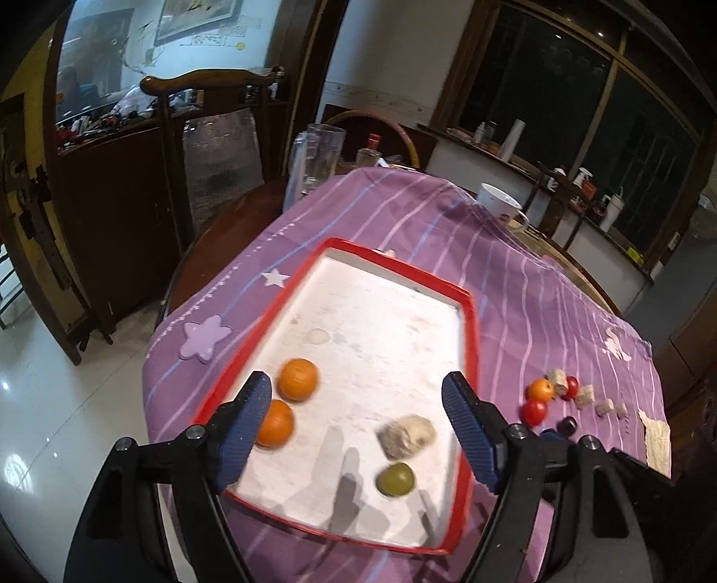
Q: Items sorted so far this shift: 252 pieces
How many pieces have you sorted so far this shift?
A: I have sorted 252 pieces so far this shift.
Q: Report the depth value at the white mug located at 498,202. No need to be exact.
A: about 20 in
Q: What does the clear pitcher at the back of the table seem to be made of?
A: It seems to be made of clear glass or plastic.
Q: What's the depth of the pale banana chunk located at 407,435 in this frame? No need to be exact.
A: about 7 in
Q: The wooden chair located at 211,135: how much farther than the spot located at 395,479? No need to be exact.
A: about 12 in
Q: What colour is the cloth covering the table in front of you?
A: The cloth is purple with lighter stripes.
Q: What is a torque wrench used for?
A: It is used to tighten a bolt or nut to a specific torque.
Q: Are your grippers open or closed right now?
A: They look open.
